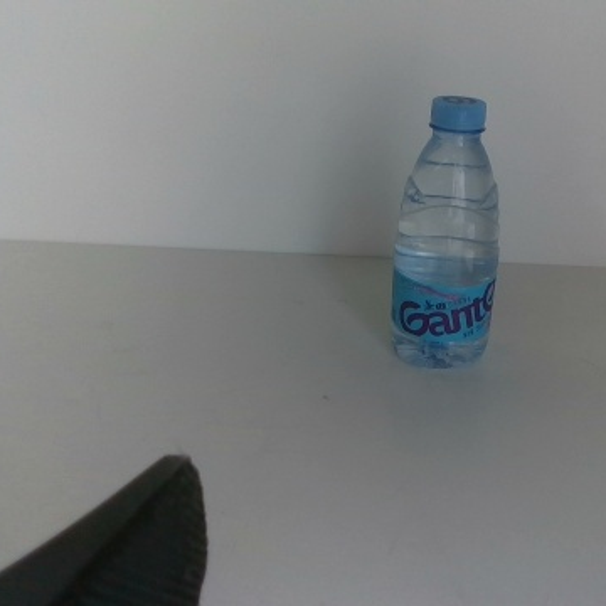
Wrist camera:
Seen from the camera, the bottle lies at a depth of 0.47m.
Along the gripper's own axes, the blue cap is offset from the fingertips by 0.03m to the right, 0.02m up and 0.37m forward.
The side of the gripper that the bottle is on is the right.
